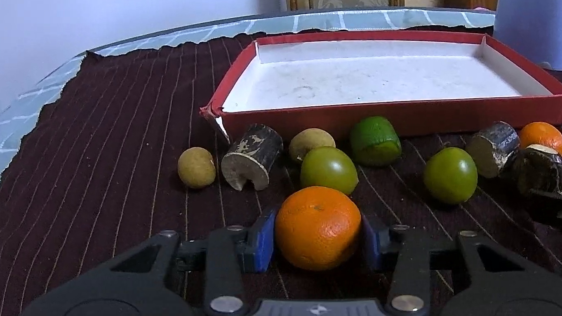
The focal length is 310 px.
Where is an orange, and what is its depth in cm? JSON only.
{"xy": [317, 223], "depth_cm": 12.7}
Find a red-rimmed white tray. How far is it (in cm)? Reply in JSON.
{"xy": [431, 81], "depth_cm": 31.3}
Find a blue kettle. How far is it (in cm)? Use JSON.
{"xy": [539, 22], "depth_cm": 33.6}
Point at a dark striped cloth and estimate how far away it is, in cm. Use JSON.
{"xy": [90, 184], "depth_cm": 20.7}
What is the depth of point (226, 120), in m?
0.212
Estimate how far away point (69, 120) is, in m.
0.307
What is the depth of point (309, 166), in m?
0.178
